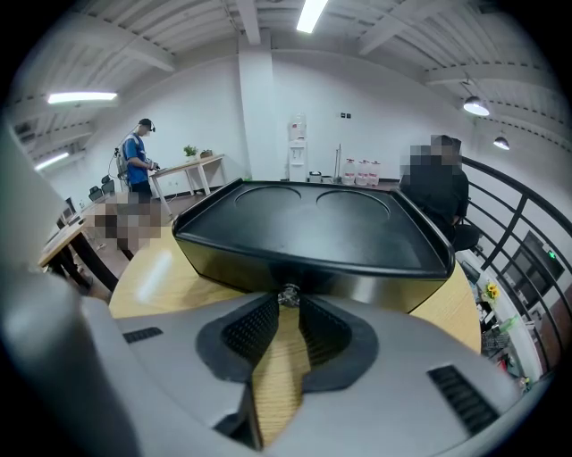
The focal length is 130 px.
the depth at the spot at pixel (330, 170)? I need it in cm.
~255.4 centimeters
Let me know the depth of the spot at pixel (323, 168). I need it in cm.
~253.2 centimeters
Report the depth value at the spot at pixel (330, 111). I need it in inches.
~76.7 inches
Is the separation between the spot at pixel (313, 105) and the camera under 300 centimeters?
Yes
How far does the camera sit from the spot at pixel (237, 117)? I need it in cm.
~195.7 centimeters
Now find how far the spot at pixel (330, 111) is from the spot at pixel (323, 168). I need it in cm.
~109.4 centimeters
